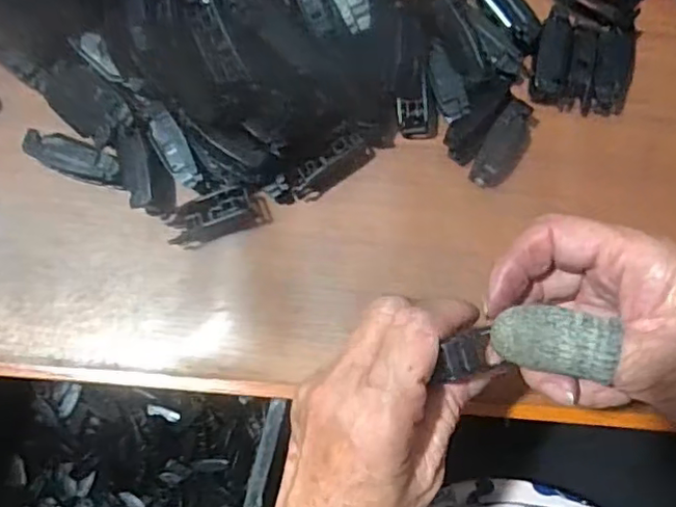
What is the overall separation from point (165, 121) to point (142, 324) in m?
0.11

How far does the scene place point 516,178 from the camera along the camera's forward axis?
356mm

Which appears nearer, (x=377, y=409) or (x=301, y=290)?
(x=377, y=409)

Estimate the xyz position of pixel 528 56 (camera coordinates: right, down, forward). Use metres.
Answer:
(0.112, -0.111, 0.372)

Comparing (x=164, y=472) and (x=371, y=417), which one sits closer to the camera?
(x=371, y=417)

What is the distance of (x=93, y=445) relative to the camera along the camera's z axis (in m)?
0.90

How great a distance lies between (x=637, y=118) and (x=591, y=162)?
0.04 m

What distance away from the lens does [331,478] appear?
0.22m

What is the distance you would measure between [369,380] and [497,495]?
24.2 centimetres

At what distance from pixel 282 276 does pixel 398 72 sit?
127mm

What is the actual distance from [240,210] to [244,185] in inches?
0.52

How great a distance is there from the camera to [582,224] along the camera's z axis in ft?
0.75

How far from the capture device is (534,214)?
1.145 ft

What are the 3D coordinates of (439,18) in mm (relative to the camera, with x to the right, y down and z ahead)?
(57, -122, 354)

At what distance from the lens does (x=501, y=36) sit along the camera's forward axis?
0.36m

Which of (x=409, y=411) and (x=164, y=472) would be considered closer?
(x=409, y=411)

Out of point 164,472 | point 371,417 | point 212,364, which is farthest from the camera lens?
point 164,472

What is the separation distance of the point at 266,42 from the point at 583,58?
0.569 feet

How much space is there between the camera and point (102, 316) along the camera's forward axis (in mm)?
360

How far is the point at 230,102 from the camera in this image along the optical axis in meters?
0.33

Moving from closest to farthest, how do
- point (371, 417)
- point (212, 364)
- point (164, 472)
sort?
point (371, 417) < point (212, 364) < point (164, 472)

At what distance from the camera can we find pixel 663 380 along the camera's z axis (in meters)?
0.20

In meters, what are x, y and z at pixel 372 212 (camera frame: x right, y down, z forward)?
(0.021, -0.021, 0.359)
